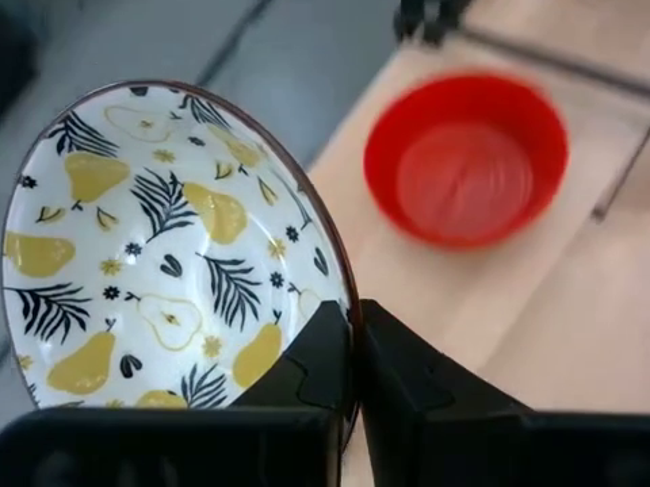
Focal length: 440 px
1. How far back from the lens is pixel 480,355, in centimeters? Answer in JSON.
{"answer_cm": 29.4}
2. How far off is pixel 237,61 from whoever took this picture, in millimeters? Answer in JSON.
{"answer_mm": 1800}
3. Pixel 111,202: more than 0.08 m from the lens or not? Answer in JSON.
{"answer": true}
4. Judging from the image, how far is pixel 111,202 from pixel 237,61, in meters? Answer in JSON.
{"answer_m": 1.833}
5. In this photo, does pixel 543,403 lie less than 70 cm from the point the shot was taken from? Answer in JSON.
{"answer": true}
